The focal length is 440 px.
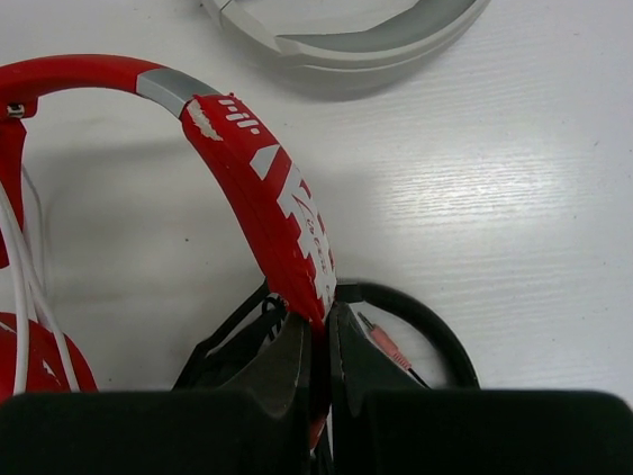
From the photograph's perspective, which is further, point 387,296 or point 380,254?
point 380,254

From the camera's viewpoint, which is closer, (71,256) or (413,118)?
(413,118)

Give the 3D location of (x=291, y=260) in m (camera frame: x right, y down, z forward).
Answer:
(-0.006, 0.006, 0.116)

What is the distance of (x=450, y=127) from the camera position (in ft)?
0.91

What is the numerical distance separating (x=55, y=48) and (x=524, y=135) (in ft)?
1.02

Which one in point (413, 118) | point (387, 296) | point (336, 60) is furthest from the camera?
point (413, 118)

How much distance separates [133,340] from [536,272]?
0.899 ft

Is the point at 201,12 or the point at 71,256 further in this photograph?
the point at 71,256

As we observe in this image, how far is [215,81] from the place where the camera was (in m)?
0.29

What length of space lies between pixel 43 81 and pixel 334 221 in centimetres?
19.0

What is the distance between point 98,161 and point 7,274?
10.5 cm

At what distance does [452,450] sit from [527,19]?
30.5 centimetres

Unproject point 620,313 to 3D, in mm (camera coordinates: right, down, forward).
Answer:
(194, 48, 273)

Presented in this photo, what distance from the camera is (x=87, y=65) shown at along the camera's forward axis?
116 millimetres

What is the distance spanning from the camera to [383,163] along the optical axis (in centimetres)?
28.3

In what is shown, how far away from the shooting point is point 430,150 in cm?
27.9

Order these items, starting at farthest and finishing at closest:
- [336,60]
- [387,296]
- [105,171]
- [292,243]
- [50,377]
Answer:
[105,171] > [387,296] > [336,60] > [50,377] > [292,243]

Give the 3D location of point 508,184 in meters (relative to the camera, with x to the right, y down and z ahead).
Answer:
(0.121, -0.034, 0.275)

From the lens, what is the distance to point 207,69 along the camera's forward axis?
0.29 metres

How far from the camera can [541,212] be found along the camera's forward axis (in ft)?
0.90

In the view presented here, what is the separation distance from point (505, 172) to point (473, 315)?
0.09 m

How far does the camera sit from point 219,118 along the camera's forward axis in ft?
0.36

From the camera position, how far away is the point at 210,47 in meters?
0.29
